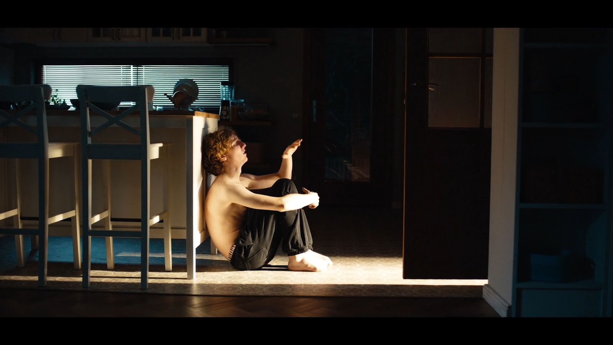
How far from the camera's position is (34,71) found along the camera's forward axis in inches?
238

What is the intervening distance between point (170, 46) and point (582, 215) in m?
4.62

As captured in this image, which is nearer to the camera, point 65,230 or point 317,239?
point 65,230

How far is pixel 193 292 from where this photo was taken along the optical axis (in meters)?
2.62

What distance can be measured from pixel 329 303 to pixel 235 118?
11.3 feet

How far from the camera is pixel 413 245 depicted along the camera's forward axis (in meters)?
2.88

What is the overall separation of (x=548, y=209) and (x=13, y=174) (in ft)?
9.60

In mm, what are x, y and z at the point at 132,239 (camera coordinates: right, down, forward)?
(-1326, 513, 4023)

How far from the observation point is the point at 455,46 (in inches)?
114

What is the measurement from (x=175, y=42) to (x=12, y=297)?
3644 millimetres

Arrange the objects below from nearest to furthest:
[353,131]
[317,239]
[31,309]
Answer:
[31,309]
[317,239]
[353,131]

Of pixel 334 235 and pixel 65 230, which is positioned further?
pixel 334 235

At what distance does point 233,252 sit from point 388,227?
1.93 meters

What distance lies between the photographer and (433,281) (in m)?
2.87

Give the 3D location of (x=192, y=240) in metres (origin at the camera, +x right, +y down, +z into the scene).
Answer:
(-0.63, 0.38, 2.90)

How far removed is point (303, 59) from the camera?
5836 millimetres

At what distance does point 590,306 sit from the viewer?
2.22 meters

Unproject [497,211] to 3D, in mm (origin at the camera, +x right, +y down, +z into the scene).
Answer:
(889, 181, 2449)

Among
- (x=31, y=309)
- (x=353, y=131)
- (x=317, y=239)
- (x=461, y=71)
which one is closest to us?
(x=31, y=309)

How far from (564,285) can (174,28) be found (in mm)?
4522

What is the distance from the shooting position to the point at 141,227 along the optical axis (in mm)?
2676

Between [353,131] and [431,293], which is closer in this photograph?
[431,293]

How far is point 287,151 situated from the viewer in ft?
10.8
